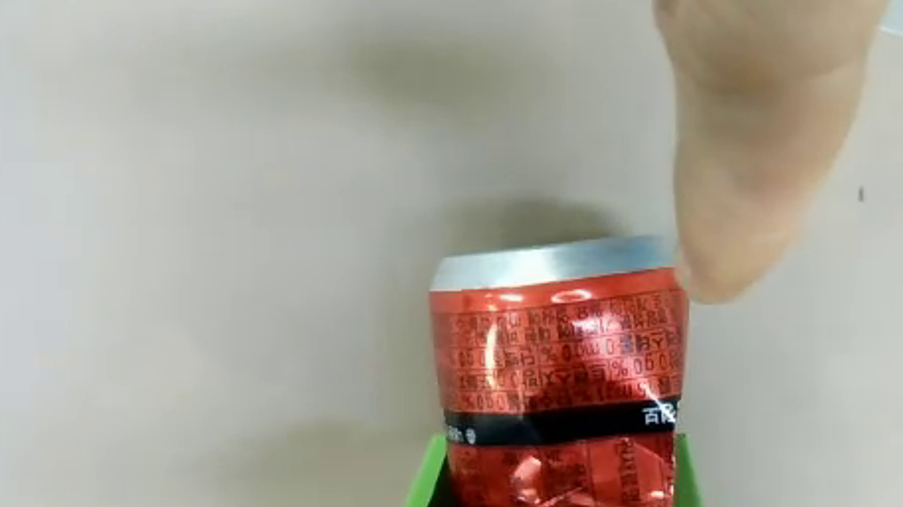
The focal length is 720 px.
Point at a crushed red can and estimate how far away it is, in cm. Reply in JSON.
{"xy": [559, 339], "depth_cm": 11.8}
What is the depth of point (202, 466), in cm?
15.8
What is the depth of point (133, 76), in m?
0.145
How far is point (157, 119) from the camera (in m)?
0.147
